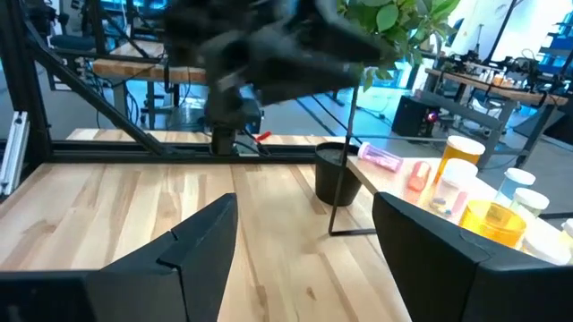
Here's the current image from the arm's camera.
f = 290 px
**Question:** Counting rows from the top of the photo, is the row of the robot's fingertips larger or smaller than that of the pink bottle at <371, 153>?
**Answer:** larger

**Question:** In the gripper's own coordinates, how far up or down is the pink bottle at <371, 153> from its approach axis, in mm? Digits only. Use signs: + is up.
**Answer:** -93

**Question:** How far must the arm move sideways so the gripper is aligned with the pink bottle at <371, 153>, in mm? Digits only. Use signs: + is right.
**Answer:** +121

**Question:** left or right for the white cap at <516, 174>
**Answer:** right

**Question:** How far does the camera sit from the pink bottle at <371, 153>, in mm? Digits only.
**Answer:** 444

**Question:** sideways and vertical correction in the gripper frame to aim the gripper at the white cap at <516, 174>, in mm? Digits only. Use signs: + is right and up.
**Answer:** (+249, -75)

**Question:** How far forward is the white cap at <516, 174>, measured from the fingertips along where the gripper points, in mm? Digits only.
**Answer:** 200

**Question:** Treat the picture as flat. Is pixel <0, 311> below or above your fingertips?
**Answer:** below

